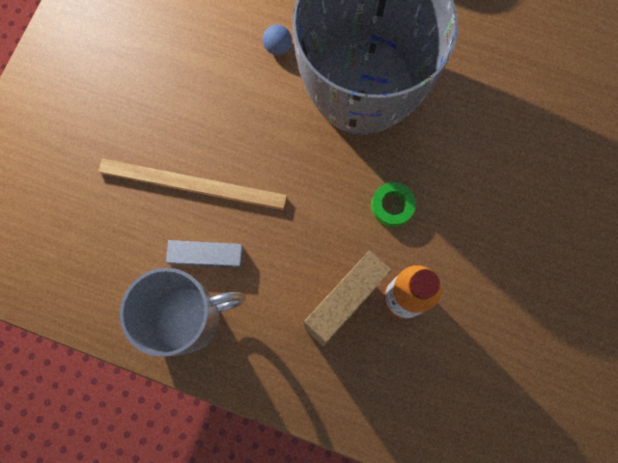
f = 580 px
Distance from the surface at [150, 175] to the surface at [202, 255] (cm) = 13.1
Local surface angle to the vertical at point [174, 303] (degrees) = 90
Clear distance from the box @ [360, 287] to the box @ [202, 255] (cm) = 11.1
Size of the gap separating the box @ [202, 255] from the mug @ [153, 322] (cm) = 2.5
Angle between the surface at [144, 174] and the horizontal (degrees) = 1
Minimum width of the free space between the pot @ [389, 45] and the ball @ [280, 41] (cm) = 3.5
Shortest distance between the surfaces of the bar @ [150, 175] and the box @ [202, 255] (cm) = 5.8
